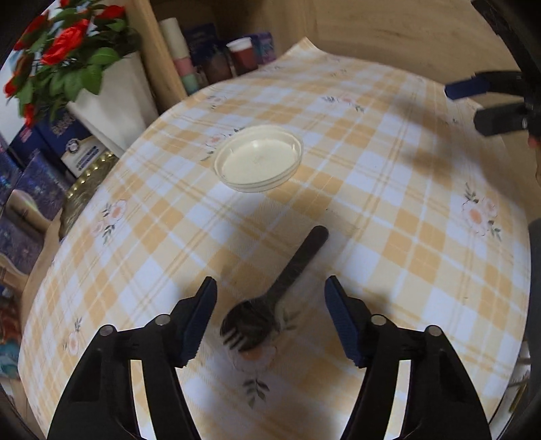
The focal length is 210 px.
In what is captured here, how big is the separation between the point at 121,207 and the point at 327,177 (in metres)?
0.241

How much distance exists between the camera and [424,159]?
0.171m

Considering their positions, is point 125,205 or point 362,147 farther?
point 125,205

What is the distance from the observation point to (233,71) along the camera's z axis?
434 millimetres

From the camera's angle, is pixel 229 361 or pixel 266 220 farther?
pixel 266 220

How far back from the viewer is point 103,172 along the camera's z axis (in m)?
0.344

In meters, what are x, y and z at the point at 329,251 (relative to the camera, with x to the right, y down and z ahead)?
(0.042, 0.019, 0.140)

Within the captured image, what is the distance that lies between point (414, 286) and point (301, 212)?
10.3 centimetres

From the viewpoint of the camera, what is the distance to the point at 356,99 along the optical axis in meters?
0.255

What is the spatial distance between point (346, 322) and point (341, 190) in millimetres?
118

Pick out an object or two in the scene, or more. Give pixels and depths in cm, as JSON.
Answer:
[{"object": "yellow-and-white checked tablecloth", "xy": [389, 210], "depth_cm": 14.8}, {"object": "black plastic fork-tipped spoon", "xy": [271, 305], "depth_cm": 12.7}, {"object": "round cream plastic lid", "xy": [259, 157], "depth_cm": 20.6}]

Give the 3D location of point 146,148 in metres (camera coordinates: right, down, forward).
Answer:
(-0.198, -0.125, 0.280)

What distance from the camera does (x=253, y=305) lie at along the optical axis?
0.129 meters

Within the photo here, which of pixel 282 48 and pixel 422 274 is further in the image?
pixel 282 48

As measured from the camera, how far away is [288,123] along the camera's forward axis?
237 millimetres

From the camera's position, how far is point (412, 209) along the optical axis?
0.144 metres

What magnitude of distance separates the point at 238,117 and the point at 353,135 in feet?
0.525

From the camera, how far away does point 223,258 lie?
0.152 meters
